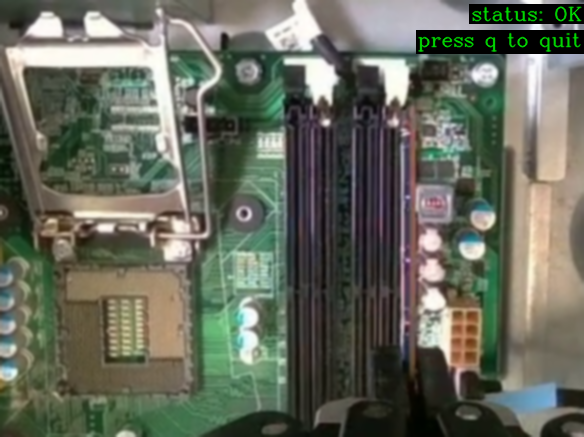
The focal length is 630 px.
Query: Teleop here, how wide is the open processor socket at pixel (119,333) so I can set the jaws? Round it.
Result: It's about 0.04 meters across.
